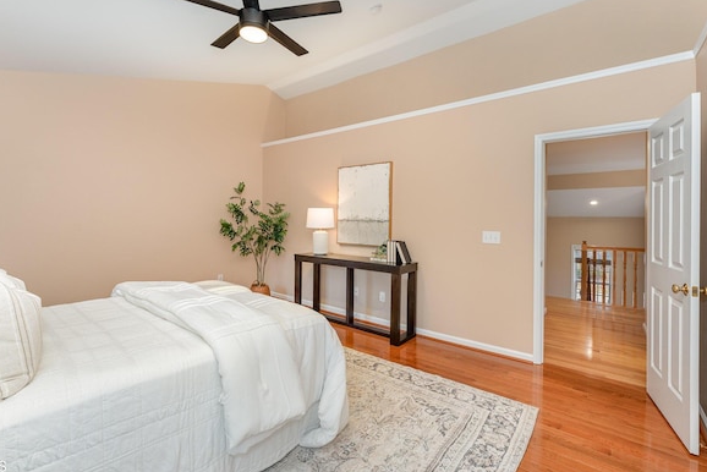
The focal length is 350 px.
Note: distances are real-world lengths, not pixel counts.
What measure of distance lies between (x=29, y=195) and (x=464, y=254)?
4.57 metres

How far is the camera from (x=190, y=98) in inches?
181

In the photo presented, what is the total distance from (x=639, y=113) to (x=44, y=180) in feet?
18.4

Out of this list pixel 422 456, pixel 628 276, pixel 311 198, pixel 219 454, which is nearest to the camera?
pixel 219 454

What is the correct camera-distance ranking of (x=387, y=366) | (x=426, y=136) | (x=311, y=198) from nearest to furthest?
(x=387, y=366), (x=426, y=136), (x=311, y=198)

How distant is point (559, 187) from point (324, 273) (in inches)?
188

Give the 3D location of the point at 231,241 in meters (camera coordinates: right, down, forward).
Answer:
(-1.81, 0.08, 5.16)

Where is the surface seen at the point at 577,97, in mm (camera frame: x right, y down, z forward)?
(1833, -1135, 2776)

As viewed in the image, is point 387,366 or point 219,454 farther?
point 387,366

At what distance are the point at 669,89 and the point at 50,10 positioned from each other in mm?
4711

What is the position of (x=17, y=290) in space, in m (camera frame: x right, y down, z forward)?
(-1.45, 0.23, 1.52)

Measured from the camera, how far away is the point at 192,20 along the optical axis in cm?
307

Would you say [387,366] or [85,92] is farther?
[85,92]

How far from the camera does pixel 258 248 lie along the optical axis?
5185 mm

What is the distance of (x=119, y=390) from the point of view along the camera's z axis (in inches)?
49.6

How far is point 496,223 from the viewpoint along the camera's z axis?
3.20 meters

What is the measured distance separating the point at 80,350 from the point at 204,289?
39.5 inches

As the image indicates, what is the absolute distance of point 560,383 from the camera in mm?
2670

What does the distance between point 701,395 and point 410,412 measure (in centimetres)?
184

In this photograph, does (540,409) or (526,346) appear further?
(526,346)

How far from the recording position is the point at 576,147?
4.84 meters

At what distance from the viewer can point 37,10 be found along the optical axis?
105 inches

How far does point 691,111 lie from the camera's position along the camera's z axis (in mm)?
1784
